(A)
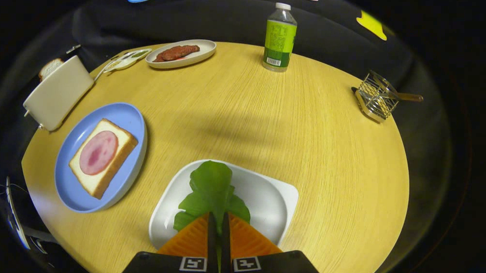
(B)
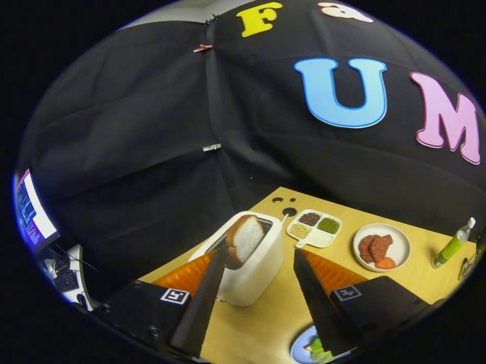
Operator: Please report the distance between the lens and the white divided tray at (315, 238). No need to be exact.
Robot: 0.45 m.
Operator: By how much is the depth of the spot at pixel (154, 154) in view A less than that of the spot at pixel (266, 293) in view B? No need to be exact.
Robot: 0.12 m.
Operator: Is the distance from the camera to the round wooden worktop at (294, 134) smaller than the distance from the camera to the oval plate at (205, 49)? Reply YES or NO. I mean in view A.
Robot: YES.
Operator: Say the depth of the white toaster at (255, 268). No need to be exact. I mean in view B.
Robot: 0.24 m.
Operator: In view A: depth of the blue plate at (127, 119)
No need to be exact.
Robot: 0.21 m.
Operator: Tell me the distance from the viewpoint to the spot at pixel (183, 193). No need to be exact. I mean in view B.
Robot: 0.82 m.
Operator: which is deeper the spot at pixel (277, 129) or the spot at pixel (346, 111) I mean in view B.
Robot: The spot at pixel (277, 129).
